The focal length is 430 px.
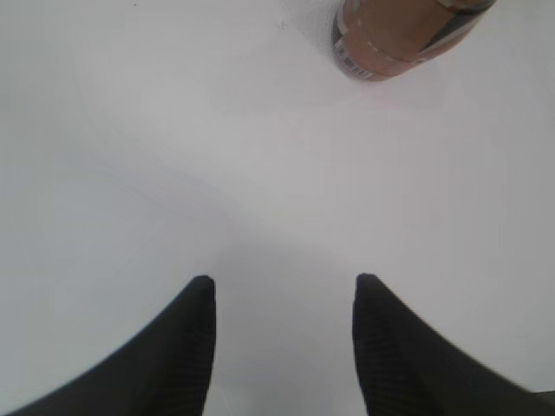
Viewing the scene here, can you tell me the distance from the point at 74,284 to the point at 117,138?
9.1 cm

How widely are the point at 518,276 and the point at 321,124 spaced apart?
18.3 cm

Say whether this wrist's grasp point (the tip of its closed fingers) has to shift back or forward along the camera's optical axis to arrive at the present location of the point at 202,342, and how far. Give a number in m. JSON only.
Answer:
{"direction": "back", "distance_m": 0.019}

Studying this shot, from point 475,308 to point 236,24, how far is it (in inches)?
9.98

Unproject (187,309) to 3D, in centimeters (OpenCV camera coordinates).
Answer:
(-2.0, 2.6, 9.6)

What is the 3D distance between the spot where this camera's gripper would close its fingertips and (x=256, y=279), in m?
0.16

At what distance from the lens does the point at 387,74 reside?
250 millimetres

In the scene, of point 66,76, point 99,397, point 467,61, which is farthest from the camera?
point 467,61

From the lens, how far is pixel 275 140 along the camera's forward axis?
0.894ft

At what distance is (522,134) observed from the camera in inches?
11.98

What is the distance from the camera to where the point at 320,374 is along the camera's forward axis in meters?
0.29

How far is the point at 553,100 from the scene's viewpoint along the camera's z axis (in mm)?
307

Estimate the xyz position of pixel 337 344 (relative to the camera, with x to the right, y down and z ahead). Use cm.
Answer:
(4.1, 10.2, 29.0)

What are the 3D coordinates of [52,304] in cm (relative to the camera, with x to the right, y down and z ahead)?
(-13.3, 6.5, 25.4)

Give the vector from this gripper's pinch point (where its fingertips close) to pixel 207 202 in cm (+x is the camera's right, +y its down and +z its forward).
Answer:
(-4.6, -2.7, 14.7)

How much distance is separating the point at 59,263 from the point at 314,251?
156mm

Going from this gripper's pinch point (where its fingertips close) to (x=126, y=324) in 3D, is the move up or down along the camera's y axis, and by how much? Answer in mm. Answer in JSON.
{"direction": "down", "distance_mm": 48}

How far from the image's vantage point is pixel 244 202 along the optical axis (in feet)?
0.89

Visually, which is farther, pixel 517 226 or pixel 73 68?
pixel 517 226

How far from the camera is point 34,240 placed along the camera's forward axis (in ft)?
0.82

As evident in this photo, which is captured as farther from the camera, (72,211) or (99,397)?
(72,211)

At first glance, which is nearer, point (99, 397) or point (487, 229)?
point (99, 397)

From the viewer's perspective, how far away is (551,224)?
314mm

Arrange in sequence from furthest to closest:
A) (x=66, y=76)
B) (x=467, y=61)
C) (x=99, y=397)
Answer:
(x=467, y=61), (x=66, y=76), (x=99, y=397)

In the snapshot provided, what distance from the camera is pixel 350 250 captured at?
0.941 ft

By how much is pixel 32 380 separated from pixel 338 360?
7.47 inches

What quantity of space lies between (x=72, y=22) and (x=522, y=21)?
29.2 centimetres
